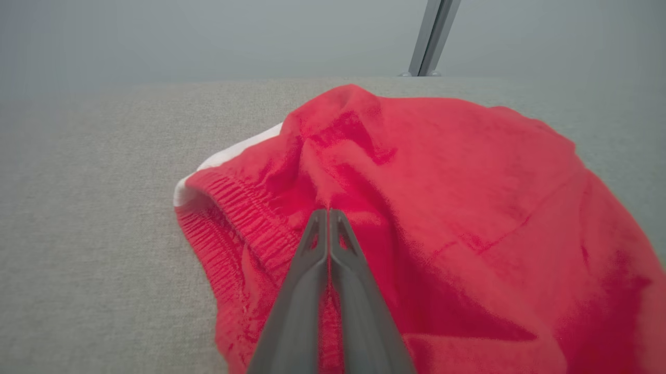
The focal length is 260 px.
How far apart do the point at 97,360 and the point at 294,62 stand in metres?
0.522

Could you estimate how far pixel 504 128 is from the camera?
0.150m

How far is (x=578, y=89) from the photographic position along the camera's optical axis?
1.025ft

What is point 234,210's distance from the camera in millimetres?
114

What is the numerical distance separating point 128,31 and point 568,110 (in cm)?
63.8

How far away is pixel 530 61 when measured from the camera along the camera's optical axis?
60.2 cm

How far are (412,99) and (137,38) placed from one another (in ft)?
1.639

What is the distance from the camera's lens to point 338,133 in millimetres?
150

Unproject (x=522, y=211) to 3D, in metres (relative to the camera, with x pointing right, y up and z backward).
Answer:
(0.082, -0.013, -0.111)

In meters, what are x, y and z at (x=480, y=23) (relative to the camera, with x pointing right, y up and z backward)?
(0.309, 0.334, -0.526)

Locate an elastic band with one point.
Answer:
[243,205]

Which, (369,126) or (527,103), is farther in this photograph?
(527,103)

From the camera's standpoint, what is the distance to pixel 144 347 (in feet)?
0.343

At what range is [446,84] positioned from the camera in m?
0.287

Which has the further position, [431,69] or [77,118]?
[431,69]

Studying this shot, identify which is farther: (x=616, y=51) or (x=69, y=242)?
(x=616, y=51)

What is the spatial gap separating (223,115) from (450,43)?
544 millimetres

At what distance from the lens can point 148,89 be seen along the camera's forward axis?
0.262 metres
